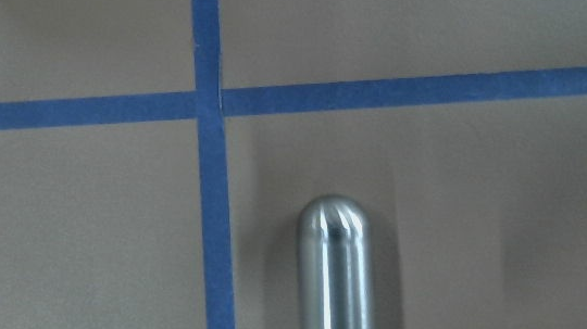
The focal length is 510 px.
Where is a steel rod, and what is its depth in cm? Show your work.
Location: (334, 271)
Opposite edges: (299, 274), (371, 270)
Apparent span = sqrt((371 - 299)^2 + (274 - 270)^2) = 72 px
Physical span ≈ 2.5 cm
Distance = focal length * physical span / apparent span = 510 * 2.5 / 72 = 17.7 cm
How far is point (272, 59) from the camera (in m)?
0.182
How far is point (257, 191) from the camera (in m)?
0.179
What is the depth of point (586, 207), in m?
0.175
